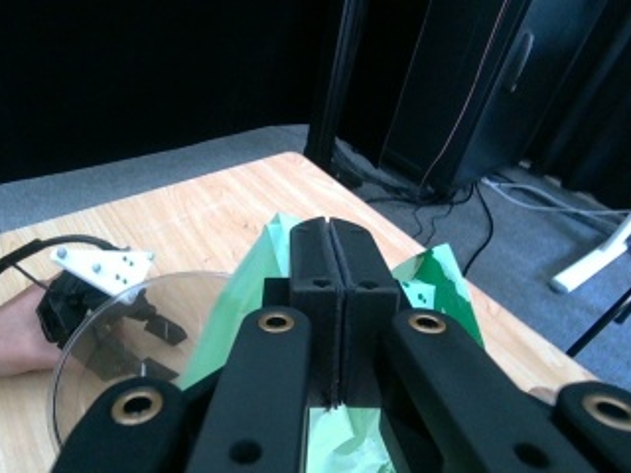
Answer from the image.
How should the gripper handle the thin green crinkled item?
Pinch gently to avoid tearing it
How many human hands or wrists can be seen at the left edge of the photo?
Just one
Tell me how far into the scene point column 194, row 81 sits, measured from the camera. No need to be exact. Tell me briefly.
Roughly 1.4m from the viewpoint.
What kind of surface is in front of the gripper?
It is a light wood-grain tabletop.
From the camera's point of view, is point column 501, row 152 or point column 125, row 40 farther away? Tell me briefly.
Point column 501, row 152, I'd say.
Can you tell me whether the container near column 113, row 355 or point column 188, row 73 is closer to the camera? Answer in a sentence.
The container near column 113, row 355 sits closer.
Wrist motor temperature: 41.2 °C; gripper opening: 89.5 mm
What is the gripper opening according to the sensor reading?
The gripper opening reads 89.5 mm.
Please report the distance between the lens and point column 482, row 136. No need to be exact. Tell me briefly.
Looks like 1.7m.
